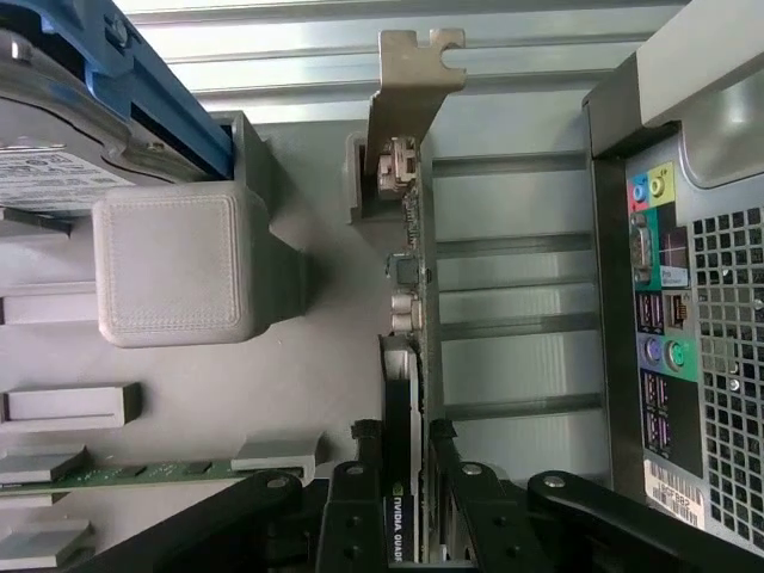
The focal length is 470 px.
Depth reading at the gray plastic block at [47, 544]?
20.2 centimetres
